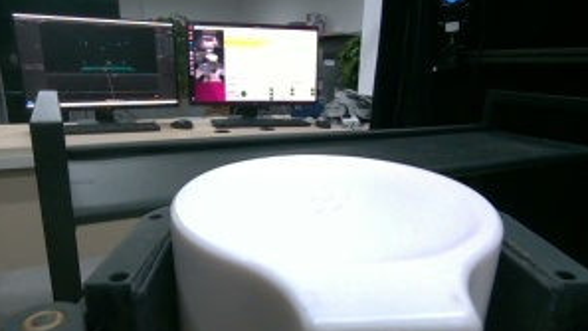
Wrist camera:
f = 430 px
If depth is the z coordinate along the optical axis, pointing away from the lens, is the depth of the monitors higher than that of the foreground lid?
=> Yes.
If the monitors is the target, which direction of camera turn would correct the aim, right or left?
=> Left.
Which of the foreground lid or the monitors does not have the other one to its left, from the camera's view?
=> The monitors.
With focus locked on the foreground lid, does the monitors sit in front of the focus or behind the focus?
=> Behind the focus.
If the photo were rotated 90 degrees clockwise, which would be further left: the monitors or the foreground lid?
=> The foreground lid.
